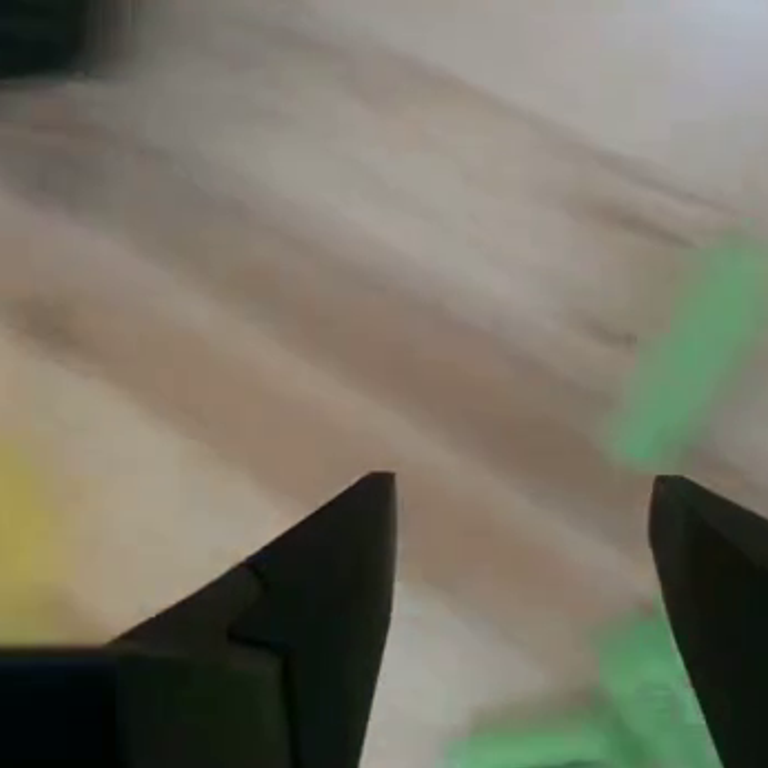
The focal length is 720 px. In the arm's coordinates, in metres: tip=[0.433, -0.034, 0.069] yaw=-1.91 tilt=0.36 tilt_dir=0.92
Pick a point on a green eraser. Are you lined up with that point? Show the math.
Green eraser: at (691, 358)
Going straight down, the gripper lands at: (605, 381)
Error right in the picture ~ 0.021 m
Error up in the picture ~ 0.007 m
Picture right, in the arm's axes = (cos(yaw), sin(yaw)) = (cos(-1.91), sin(-1.91)) = (-0.333, -0.943)
Picture up, in the arm's axes = (-sin(yaw), cos(yaw)) = (0.943, -0.333)
Move = error right * picture right + error up * picture up = 0.021 * (-0.333, -0.943) + 0.007 * (0.943, -0.333) = (0.000, -0.022) m
Target = tip + move = (0.433, -0.034) + (0.000, -0.022) = (0.433, -0.056) m
Distance to move = sqrt(0.000**2 + (-0.022)**2) = 0.022 m
Lined up (within 0.02 m)? 0.022 >= 0.02, so no
